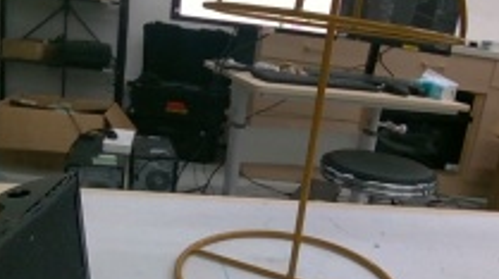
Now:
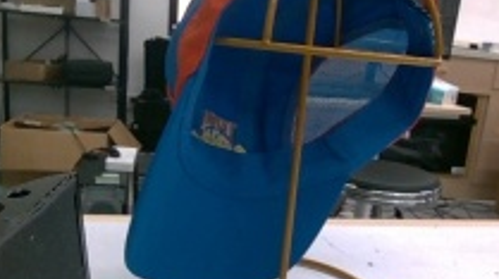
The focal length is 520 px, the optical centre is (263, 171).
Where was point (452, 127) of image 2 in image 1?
[447, 125]
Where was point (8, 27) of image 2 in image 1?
[6, 4]
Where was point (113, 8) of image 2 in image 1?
out of view
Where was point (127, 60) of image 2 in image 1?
[126, 43]
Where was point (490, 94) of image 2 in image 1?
[487, 92]
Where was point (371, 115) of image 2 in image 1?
moved
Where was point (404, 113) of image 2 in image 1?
moved
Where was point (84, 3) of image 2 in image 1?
out of view
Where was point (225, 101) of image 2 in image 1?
moved
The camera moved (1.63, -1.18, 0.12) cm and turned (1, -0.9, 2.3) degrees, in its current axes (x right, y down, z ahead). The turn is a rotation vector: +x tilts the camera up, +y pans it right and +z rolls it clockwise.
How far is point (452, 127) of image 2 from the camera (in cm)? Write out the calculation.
Match in image 1: (447, 125)
Lens distortion: small
Corrected for the turn = (447, 125) rotated by (-1, 0.9, -2.3) degrees = (454, 126)
Disparity in x = 454 - 452 = 2 px, too small to triangulate
Depth ≈ 295.5 cm
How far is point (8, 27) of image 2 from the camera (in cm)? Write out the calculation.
Match in image 1: (6, 4)
Lens distortion: small
Corrected for the turn = (6, 4) rotated by (-1, 0.9, -2.3) degrees = (11, 25)
Disparity in x = 11 - 8 = 3 px, too small to triangulate
Depth ≈ 309.0 cm
